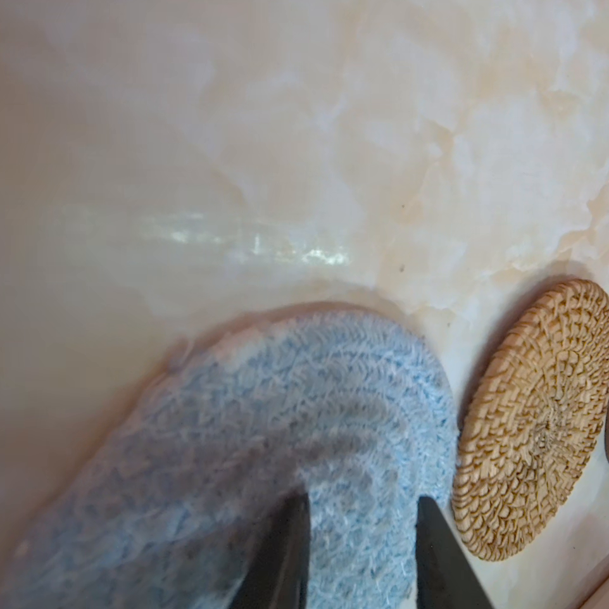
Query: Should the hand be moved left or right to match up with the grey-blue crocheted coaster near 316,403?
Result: Left.
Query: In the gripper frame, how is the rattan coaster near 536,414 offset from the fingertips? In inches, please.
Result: 2.6 in to the right, 1.2 in down and 2.4 in forward.
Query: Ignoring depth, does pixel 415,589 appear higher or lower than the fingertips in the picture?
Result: Lower.
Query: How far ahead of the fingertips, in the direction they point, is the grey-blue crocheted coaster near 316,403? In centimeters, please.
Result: 1.5 cm.
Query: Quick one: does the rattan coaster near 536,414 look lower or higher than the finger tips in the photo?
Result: Higher.
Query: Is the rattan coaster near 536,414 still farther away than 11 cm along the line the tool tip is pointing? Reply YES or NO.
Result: NO.
